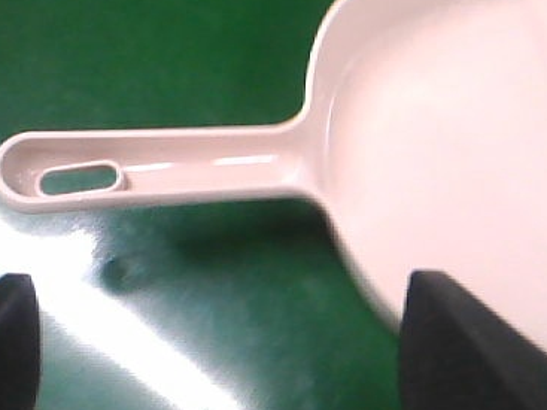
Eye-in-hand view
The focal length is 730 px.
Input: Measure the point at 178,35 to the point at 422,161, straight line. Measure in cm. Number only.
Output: 14.6
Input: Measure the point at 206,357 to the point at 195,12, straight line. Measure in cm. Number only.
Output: 18.4
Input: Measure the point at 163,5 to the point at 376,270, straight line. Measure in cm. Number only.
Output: 18.4
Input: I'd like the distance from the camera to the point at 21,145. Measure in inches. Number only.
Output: 10.5
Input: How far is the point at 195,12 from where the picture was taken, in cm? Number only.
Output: 39.7
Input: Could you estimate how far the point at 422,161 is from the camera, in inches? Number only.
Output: 14.7
